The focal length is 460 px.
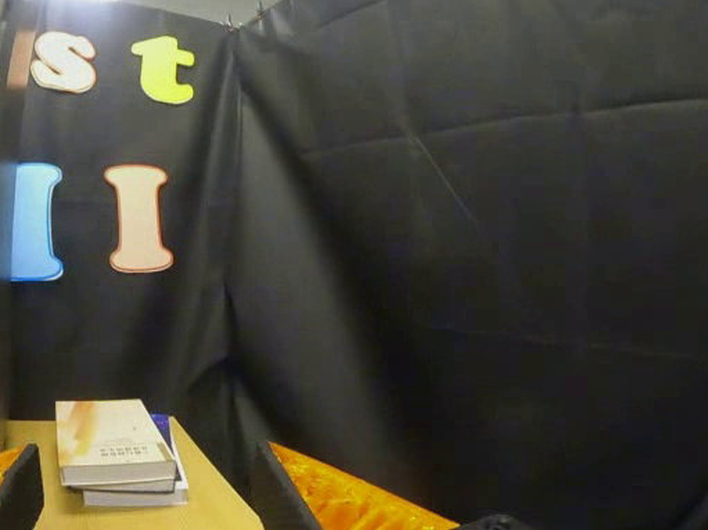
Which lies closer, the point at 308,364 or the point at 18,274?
the point at 18,274

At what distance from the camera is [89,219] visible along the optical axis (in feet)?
3.044

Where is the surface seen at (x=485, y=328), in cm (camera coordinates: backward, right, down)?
(-74.2, 23.7, 11.7)

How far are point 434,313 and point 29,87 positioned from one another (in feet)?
3.636

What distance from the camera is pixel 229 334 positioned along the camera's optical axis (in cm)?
117.8

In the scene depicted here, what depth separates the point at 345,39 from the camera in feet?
3.156

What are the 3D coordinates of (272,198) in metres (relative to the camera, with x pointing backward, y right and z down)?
(-1.130, -0.208, -0.195)

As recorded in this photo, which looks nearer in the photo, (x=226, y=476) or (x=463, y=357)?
(x=463, y=357)

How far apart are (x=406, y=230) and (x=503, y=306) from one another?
0.254 m

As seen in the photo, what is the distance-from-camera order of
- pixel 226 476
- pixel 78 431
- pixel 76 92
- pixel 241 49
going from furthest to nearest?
pixel 241 49
pixel 226 476
pixel 76 92
pixel 78 431

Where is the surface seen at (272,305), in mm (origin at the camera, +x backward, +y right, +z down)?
(-1100, -204, 114)

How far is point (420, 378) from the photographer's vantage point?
82.1 cm

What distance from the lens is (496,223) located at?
73.4 centimetres

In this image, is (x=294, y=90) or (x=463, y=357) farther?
(x=294, y=90)

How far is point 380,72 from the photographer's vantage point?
89.6 centimetres

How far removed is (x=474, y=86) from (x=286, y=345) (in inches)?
30.36

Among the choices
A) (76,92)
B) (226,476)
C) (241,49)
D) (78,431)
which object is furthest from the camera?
(241,49)

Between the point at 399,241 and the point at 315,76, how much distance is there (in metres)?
0.529

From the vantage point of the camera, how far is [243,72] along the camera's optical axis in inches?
49.54

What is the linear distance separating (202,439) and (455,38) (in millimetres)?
1288

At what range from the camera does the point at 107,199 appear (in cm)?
96.6

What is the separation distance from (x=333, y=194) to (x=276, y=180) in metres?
0.219

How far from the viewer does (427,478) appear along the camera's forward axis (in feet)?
2.524
